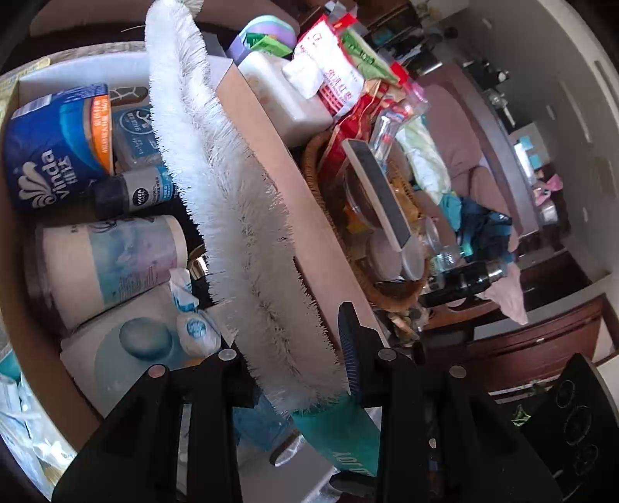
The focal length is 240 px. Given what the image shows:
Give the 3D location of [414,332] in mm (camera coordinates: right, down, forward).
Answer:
(237, 182, 468)

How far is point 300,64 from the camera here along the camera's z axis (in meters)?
0.32

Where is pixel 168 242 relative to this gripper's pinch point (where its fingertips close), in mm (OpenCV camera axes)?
(-107, -41, 32)

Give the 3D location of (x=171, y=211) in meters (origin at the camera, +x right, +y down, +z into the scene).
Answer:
(-0.125, -0.036, 0.193)

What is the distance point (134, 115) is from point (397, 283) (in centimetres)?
45.0

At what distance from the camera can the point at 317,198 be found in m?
0.22

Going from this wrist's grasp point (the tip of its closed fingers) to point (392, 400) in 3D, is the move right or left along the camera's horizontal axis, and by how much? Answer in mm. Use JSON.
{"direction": "right", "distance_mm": 24}

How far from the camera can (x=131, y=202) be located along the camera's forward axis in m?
0.15

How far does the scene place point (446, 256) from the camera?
537mm

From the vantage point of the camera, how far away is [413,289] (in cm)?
40.5

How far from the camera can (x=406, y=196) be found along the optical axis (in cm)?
50.2

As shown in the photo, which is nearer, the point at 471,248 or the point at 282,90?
the point at 282,90

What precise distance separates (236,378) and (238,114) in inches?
10.15

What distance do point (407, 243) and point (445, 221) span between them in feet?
2.72

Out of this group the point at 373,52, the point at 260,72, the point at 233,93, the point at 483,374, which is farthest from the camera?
the point at 483,374

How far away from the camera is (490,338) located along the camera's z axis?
212.3 cm

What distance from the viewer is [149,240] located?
149 mm

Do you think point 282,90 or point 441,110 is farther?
point 441,110

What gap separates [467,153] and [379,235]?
137.1 centimetres

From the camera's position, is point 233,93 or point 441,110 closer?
point 233,93

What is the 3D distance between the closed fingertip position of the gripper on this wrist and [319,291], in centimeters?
11.6

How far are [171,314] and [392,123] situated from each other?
43.2 centimetres

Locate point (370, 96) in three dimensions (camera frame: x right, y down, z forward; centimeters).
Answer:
(8.8, -21.5, 27.6)

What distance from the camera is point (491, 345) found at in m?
2.09

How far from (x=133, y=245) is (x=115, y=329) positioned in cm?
6.7

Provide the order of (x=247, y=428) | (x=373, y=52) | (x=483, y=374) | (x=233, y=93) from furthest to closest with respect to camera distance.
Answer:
(x=483, y=374) → (x=373, y=52) → (x=233, y=93) → (x=247, y=428)

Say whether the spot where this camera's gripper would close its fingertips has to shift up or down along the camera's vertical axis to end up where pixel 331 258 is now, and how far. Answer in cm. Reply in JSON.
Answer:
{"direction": "up", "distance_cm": 2.7}
